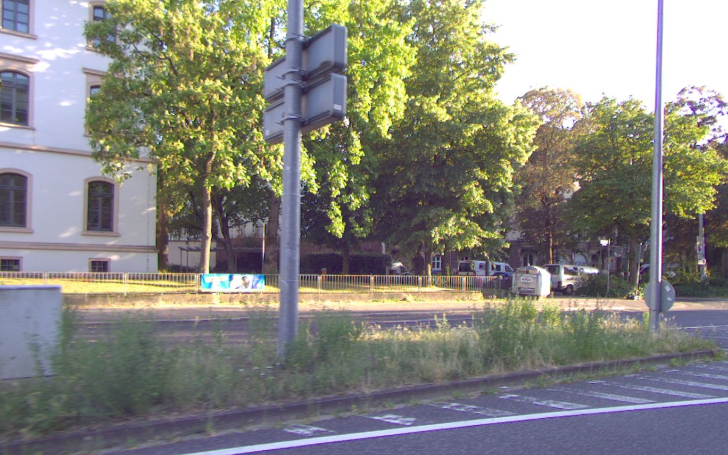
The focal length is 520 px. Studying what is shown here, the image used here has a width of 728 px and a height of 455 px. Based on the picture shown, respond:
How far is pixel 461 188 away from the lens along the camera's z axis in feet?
85.4

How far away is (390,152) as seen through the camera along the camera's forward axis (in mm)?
26485

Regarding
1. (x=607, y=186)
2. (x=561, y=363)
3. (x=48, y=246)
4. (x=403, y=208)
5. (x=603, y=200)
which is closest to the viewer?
(x=561, y=363)

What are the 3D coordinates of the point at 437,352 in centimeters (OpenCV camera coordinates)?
(92, 151, 658)

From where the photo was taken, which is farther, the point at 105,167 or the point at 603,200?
the point at 603,200

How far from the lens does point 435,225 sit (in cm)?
2471

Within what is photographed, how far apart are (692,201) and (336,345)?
34.7 metres

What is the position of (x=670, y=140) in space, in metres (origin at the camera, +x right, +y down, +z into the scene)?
(17.00, -4.61, 30.93)

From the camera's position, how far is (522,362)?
687 centimetres

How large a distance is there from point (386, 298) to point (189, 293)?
8034 mm

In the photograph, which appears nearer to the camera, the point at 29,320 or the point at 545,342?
the point at 29,320

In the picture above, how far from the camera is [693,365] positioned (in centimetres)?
785

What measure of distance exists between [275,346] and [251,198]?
22698 millimetres

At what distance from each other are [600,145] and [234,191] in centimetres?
2149

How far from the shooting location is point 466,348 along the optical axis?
6.95m

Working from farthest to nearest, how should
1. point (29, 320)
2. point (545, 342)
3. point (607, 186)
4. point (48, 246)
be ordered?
point (607, 186)
point (48, 246)
point (545, 342)
point (29, 320)

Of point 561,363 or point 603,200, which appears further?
point 603,200

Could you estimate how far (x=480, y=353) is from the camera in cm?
696

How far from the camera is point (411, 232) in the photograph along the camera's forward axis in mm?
25559

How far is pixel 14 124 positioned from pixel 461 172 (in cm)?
2000

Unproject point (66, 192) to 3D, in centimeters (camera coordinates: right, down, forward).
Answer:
(-1302, -147, 2216)

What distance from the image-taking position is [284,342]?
18.9ft

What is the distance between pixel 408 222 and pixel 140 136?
12.9 m
